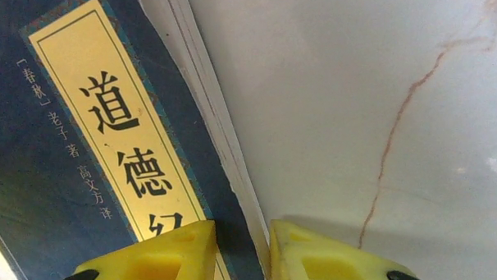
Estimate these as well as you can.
range to the thick book - 97 mm.
the thick book side-to-side offset - 44 mm to the left.
the thick book height off gripper centerline, wrist view - 18 mm up.
